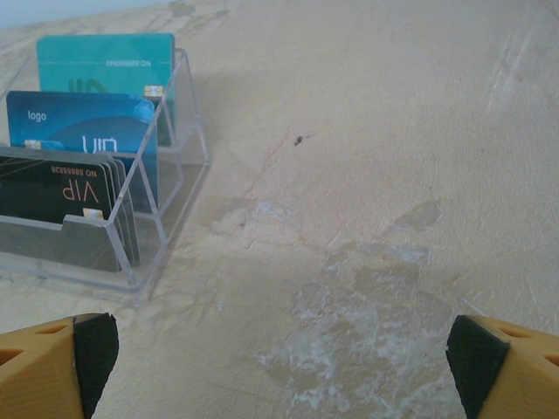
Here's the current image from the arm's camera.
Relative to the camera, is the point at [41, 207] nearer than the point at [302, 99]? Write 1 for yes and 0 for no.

1

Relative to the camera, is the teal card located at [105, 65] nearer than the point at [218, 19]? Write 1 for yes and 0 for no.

1

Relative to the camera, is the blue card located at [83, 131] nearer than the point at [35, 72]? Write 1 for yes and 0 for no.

1

